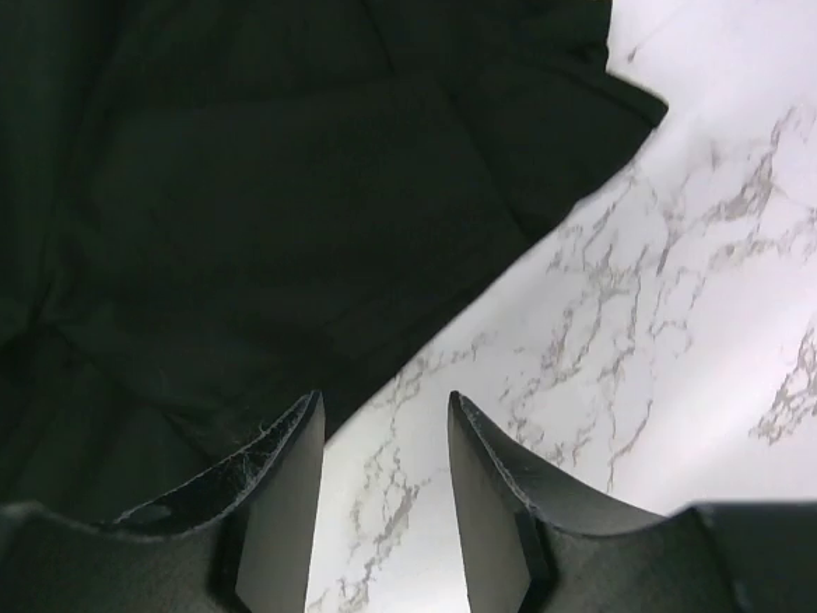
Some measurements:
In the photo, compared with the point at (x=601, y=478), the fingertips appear higher.
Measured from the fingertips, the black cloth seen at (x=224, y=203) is 3.5 in away.
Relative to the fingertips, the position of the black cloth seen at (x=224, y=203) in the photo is higher.
